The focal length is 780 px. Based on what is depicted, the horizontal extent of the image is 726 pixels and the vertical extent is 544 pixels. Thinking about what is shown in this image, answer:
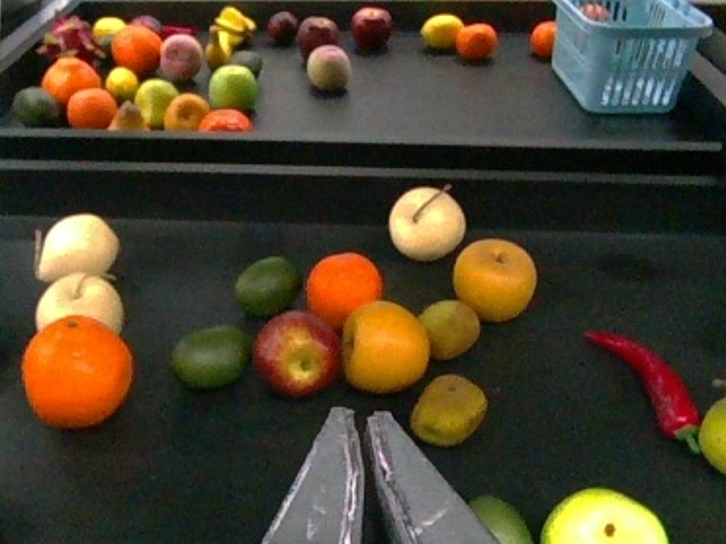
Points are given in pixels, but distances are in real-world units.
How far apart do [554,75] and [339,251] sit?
0.999 meters

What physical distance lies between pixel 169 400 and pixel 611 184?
64.5 cm

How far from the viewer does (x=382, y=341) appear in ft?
2.400

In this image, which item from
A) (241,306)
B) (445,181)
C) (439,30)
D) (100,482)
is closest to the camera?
(100,482)

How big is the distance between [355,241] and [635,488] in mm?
468

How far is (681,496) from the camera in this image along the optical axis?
0.673 metres

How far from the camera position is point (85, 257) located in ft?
2.802

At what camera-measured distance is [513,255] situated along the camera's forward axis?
0.877 meters

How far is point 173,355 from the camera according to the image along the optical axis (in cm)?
74.7

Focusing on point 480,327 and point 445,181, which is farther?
point 445,181

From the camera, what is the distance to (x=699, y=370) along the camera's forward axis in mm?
818

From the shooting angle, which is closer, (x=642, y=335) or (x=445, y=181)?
(x=642, y=335)

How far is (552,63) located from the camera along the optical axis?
1.862 metres

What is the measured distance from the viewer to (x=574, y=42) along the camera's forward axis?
1592mm

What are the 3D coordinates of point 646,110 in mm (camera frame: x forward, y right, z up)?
(1583, 554, 318)

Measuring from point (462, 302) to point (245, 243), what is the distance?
0.960ft

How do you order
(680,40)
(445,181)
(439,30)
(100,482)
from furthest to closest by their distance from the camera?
(439,30) → (680,40) → (445,181) → (100,482)

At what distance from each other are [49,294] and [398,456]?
2.464 ft

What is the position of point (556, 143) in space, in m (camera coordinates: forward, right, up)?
(1.188, 0.286, 0.191)

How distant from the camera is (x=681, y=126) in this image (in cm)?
153.3

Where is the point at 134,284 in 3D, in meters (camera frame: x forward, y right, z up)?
(0.903, -0.272, -0.015)

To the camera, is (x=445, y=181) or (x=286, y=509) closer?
(x=286, y=509)
